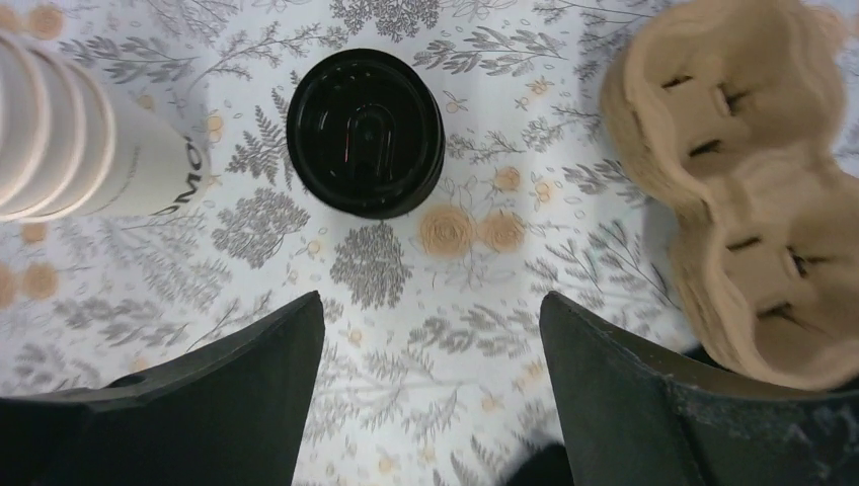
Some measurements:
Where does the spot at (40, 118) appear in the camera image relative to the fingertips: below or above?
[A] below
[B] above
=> [B]
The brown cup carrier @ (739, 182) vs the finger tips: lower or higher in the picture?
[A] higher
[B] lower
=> [A]
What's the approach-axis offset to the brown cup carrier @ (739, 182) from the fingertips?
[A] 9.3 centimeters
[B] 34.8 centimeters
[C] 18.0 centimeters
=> [A]
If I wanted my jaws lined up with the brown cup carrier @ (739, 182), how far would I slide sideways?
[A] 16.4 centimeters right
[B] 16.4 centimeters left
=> [A]
